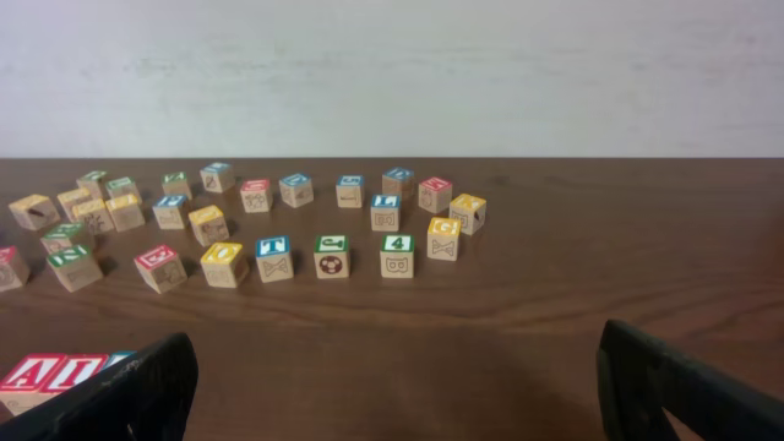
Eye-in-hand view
Distance from the claw tips to the cube at (398, 243) is estimated at 28 centimetres.
